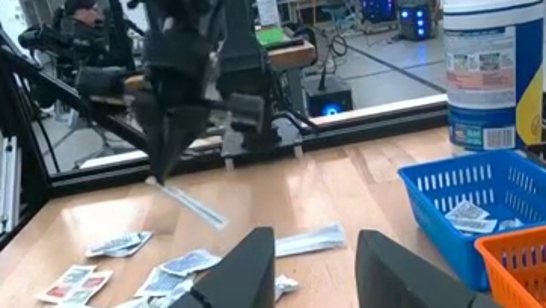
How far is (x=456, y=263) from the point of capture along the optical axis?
397 mm

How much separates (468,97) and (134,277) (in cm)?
42.2

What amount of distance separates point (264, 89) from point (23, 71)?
0.331 meters

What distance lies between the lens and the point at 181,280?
0.473 m

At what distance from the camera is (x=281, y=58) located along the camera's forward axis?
64.71 inches

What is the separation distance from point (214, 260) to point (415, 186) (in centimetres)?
21.4

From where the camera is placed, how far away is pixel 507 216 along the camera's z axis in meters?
0.486

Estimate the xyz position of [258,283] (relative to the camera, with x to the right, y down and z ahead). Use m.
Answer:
(-0.002, 0.020, 0.076)

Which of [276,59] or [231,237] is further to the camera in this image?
[276,59]

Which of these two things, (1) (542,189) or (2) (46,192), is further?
(2) (46,192)

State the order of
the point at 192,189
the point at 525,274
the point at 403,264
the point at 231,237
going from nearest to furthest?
the point at 403,264 → the point at 525,274 → the point at 231,237 → the point at 192,189

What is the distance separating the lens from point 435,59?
376.8 cm

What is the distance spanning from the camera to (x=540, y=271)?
358mm

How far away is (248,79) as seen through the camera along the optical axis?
28.22 inches

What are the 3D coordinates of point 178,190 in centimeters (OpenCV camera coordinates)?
(-13.1, 5.2, 67.9)

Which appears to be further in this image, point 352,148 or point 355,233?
point 352,148

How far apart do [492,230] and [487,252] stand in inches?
5.14

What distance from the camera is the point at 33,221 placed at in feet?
2.169

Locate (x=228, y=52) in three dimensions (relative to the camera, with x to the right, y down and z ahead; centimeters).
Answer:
(-6.4, -14.5, 71.2)

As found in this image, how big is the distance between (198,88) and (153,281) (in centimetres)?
19.3

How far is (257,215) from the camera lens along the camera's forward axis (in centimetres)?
58.5

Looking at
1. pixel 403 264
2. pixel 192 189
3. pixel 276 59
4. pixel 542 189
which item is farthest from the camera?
pixel 276 59

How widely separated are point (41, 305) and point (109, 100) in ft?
0.688
